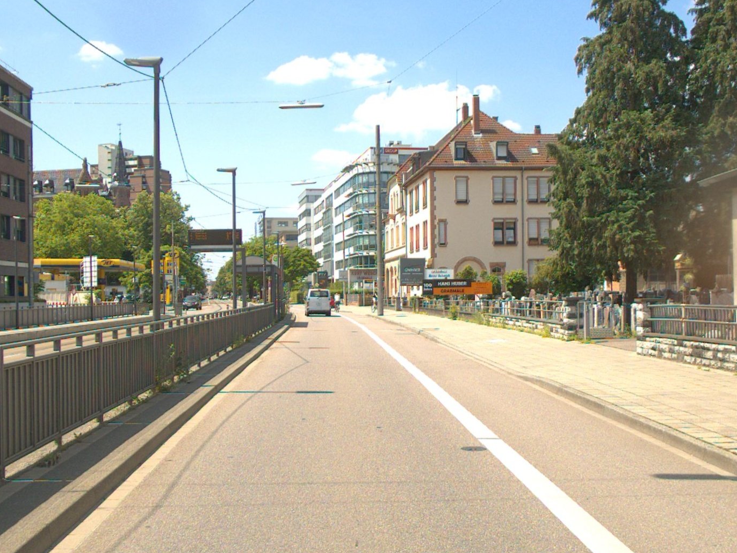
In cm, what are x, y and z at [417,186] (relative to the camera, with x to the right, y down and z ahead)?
(438, -765, 7739)

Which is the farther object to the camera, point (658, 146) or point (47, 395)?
point (658, 146)

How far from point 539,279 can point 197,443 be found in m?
52.7

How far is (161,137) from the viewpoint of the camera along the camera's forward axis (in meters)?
13.0

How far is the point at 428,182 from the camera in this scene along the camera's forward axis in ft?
238

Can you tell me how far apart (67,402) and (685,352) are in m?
12.0

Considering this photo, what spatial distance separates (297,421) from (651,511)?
493 cm

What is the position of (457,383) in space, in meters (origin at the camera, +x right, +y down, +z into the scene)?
(1.55, 1.78, 15.04)

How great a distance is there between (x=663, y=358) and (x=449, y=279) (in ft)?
146

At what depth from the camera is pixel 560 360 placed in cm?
1939

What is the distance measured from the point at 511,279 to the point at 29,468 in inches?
2175

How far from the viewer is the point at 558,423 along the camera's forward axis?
406 inches

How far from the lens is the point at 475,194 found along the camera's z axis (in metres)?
72.7

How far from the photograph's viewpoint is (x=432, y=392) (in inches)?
539

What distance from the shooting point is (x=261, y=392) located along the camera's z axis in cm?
1330

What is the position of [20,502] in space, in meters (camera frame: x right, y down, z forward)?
(-2.21, 1.37, 5.48)

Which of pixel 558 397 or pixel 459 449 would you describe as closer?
pixel 459 449

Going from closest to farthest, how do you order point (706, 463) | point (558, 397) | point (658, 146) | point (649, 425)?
1. point (706, 463)
2. point (649, 425)
3. point (558, 397)
4. point (658, 146)

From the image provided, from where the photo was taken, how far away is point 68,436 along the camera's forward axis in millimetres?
8183

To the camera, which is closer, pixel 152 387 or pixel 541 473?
pixel 541 473

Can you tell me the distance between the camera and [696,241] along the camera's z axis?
33996mm

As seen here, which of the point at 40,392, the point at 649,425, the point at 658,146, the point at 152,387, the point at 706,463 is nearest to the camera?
the point at 40,392

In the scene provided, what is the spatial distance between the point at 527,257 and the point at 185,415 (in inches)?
2555
